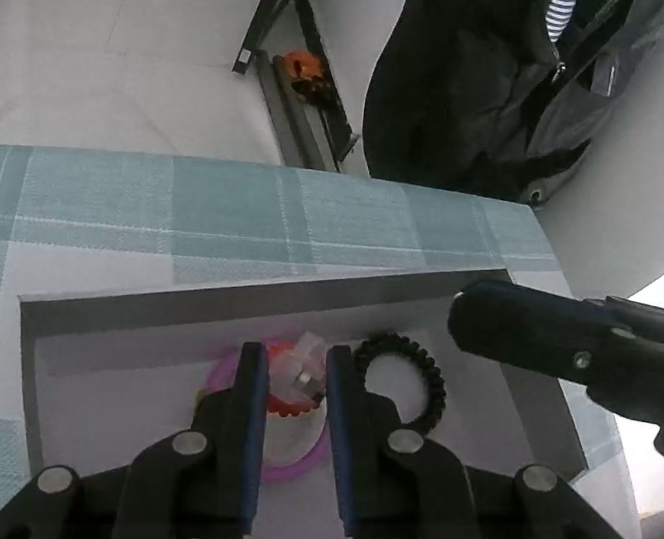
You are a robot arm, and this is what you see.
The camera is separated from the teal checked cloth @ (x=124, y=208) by 7.2 inches.
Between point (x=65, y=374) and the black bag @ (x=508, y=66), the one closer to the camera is point (x=65, y=374).
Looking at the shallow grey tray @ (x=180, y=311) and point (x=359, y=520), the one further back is the shallow grey tray @ (x=180, y=311).
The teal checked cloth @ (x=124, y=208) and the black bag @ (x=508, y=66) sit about 12.7 inches from each other.
